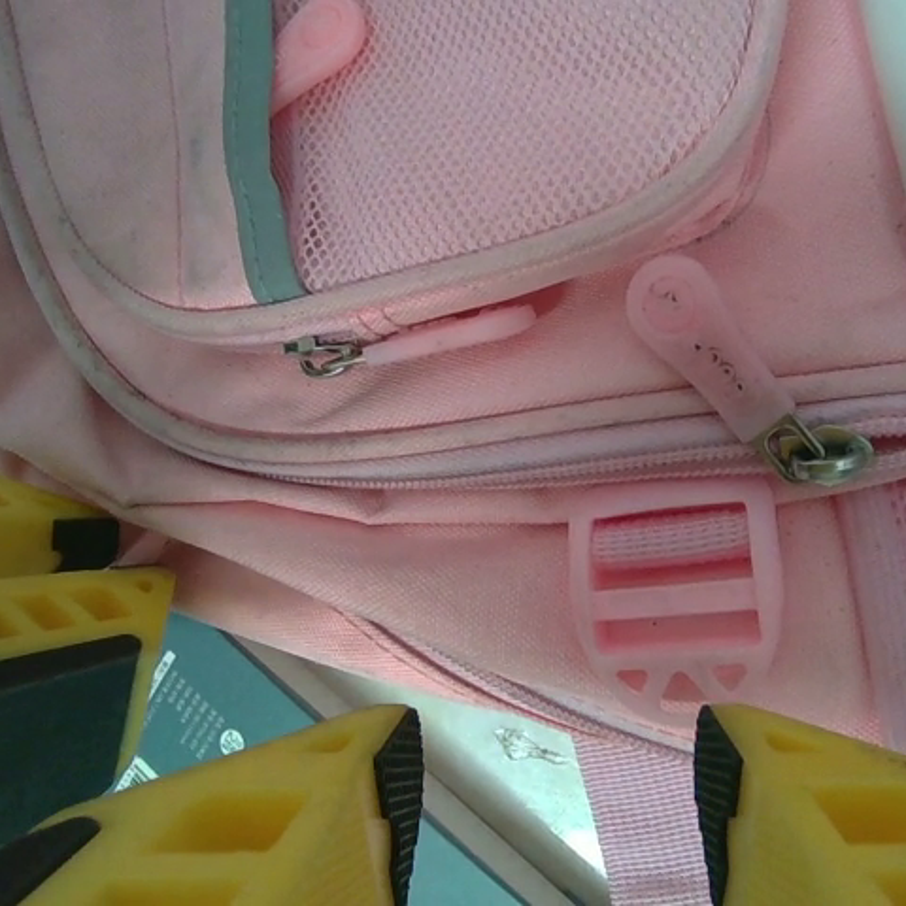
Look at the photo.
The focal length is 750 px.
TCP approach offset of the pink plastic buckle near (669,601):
1.1in
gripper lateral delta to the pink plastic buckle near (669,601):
0.7in right
